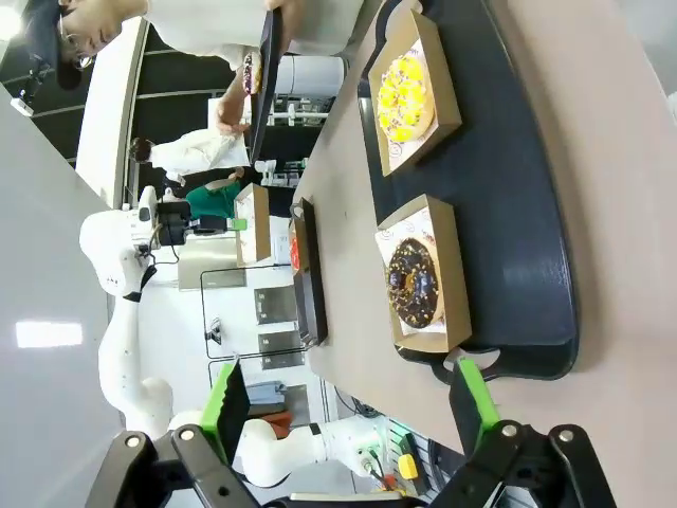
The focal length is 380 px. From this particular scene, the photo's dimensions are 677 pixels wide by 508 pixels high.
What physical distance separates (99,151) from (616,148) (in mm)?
4658

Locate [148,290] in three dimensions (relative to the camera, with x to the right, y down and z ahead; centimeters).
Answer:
(-218.2, 31.2, 391.8)

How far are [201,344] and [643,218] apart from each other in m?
4.288

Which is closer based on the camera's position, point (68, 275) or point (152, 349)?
point (68, 275)

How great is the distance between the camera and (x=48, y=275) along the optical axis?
2.279 meters

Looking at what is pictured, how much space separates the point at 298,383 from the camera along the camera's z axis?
4.221m

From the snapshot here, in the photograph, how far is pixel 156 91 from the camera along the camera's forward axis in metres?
4.081

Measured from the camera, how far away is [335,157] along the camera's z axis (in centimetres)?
73.0

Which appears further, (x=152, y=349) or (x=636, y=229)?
(x=152, y=349)

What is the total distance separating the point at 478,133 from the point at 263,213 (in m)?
0.459

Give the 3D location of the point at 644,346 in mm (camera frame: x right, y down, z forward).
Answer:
(174, 48, 170)

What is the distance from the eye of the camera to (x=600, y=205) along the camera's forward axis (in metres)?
0.198

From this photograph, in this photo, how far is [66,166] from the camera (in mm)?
2614

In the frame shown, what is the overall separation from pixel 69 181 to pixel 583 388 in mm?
3631

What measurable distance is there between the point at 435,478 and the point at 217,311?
3.745 metres

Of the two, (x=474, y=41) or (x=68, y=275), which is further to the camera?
(x=68, y=275)

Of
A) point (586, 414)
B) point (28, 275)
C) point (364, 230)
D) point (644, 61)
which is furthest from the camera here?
point (28, 275)

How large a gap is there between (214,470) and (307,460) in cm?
101.2

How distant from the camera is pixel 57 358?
226.8 centimetres

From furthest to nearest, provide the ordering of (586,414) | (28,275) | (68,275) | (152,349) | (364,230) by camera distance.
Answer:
(152,349), (68,275), (28,275), (364,230), (586,414)

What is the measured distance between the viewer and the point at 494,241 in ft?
0.982

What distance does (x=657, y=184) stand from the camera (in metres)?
0.156

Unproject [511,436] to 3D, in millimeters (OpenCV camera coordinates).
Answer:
(44, 45, 87)
